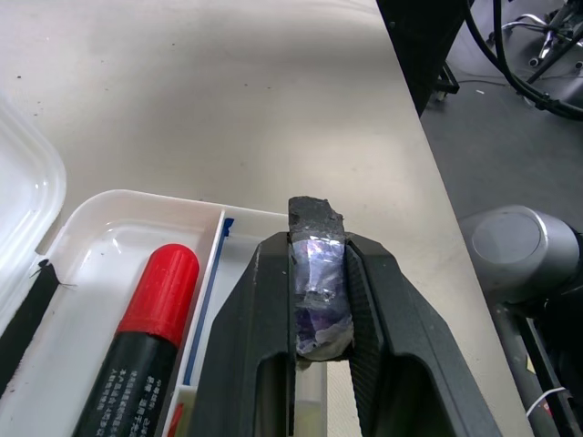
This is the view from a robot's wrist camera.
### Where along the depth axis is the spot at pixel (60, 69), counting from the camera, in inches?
I'd estimate 8.3 inches.

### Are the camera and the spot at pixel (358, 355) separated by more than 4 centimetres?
yes

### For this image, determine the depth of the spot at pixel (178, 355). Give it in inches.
Approximately 4.5 inches.

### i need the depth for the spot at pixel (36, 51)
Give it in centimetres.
About 21.9 centimetres.

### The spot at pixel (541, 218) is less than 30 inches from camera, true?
yes

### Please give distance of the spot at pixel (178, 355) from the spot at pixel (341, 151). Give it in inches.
approx 4.9 inches

